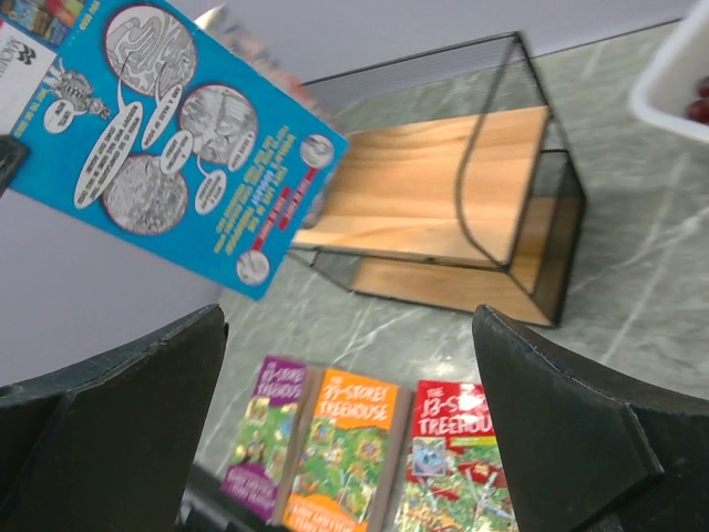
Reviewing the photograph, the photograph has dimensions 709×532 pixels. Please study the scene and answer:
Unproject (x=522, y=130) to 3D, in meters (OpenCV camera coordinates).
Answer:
(0.141, -0.118, 0.382)

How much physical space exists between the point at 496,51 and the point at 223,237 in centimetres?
25.9

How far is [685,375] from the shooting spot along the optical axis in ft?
1.25

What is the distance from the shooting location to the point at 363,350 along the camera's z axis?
0.60 meters

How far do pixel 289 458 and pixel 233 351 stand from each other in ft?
0.86

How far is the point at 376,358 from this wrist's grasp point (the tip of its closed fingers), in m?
0.45

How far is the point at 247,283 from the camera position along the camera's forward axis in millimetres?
292

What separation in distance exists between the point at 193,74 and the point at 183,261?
111 mm

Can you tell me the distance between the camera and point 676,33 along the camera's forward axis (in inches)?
15.75

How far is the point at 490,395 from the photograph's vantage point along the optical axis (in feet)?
0.43

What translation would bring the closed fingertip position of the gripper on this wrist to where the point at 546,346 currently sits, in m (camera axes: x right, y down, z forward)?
(0.049, 0.001, -0.046)

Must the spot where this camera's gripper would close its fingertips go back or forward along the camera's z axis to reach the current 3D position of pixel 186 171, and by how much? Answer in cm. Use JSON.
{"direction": "forward", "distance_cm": 11.1}

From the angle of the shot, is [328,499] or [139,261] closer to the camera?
[328,499]

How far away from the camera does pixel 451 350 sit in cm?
52.2

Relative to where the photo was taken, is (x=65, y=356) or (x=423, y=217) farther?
(x=65, y=356)

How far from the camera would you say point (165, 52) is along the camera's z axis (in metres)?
0.24

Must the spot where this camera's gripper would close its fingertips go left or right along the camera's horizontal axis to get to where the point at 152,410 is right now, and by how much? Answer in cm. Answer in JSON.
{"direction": "left", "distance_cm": 4.3}

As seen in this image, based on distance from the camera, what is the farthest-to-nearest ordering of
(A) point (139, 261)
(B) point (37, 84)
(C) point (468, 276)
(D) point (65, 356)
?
(A) point (139, 261)
(D) point (65, 356)
(C) point (468, 276)
(B) point (37, 84)

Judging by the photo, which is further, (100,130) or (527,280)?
(527,280)

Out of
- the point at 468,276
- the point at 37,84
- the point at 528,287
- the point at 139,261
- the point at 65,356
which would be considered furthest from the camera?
the point at 139,261

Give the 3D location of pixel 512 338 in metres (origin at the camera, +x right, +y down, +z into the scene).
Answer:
(0.038, 0.019, 0.111)

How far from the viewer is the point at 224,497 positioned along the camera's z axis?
2.109ft

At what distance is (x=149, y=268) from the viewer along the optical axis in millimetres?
786

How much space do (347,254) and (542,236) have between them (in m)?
0.22

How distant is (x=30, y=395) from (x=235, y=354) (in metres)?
0.72

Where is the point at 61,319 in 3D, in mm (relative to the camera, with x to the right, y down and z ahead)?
(-480, 89, 685)

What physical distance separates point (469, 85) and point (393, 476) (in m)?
0.57
